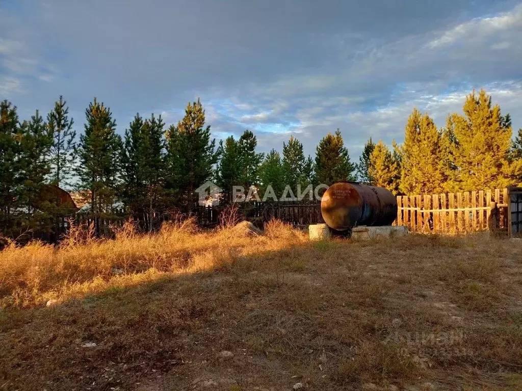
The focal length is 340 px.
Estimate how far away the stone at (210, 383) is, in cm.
320.3
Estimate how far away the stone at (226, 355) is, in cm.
374.8
